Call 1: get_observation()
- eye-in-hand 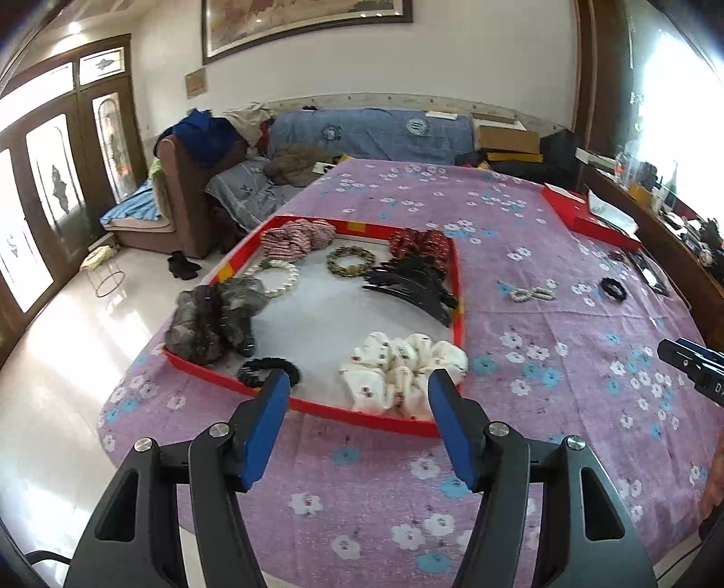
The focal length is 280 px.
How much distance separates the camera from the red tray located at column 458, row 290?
11.0 inches.
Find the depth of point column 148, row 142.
89.7 inches.
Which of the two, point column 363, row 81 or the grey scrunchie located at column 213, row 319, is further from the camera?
Point column 363, row 81.
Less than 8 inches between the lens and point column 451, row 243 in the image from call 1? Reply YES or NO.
NO.
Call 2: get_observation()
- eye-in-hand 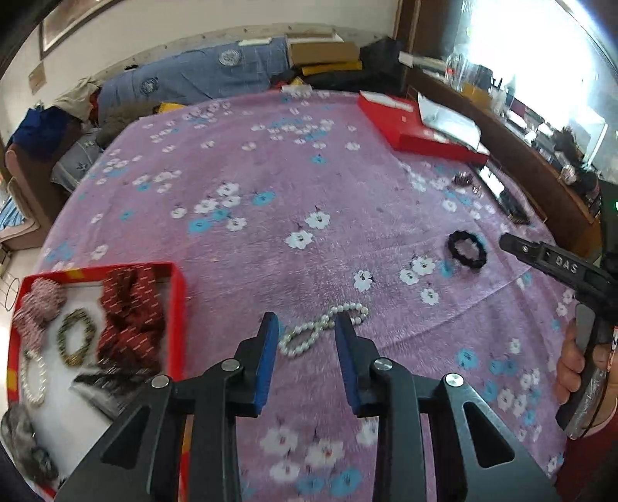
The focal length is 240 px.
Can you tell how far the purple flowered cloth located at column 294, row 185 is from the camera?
11.0 inches.
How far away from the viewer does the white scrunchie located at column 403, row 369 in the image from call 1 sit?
8.1 inches.
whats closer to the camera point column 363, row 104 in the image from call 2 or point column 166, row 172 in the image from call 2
Point column 166, row 172 in the image from call 2.
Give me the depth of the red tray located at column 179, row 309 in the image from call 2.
6.5 inches.
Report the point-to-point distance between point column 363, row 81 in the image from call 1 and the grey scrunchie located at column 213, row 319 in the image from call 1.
82.2 inches.
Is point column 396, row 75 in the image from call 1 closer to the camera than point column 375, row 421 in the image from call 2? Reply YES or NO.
NO.
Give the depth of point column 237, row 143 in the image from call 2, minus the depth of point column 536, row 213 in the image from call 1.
-7.1 inches.
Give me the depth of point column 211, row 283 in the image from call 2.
7.8 inches.
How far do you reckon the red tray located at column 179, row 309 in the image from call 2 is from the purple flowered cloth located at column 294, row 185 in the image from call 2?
7.6 inches.
